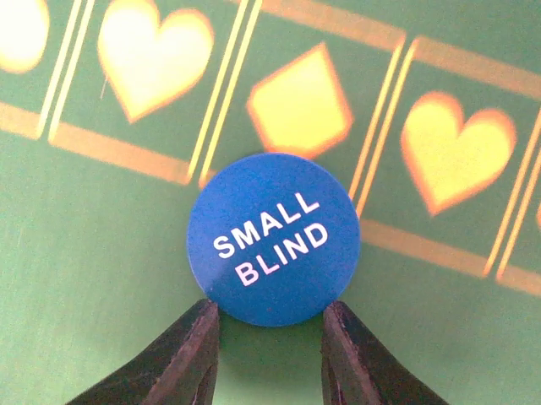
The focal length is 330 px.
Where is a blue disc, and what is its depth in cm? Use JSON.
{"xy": [273, 242], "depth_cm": 8.6}
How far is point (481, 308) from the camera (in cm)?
9.5
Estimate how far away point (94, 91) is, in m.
0.09
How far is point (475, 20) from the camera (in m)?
0.09
